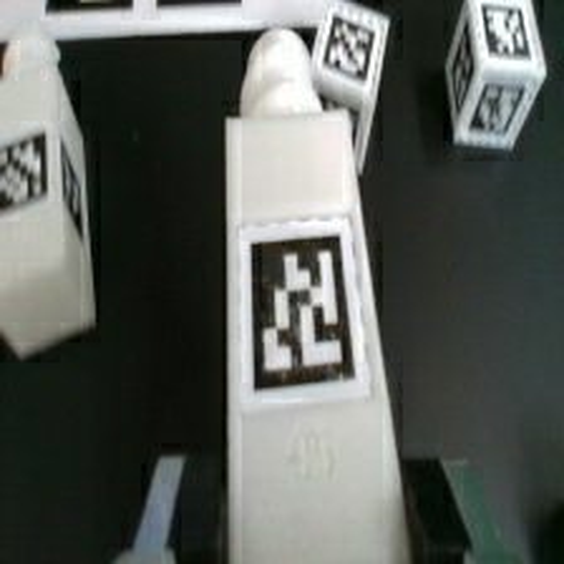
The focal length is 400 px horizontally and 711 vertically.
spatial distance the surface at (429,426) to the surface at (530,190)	94 millimeters.
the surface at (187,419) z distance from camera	161 millimeters.
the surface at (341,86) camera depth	177 millimeters.
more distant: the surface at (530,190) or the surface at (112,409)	The surface at (530,190).
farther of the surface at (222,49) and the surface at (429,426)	The surface at (222,49).
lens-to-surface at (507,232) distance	193 millimeters.
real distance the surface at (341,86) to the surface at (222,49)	77 millimeters.
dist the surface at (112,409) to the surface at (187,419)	31 millimeters.
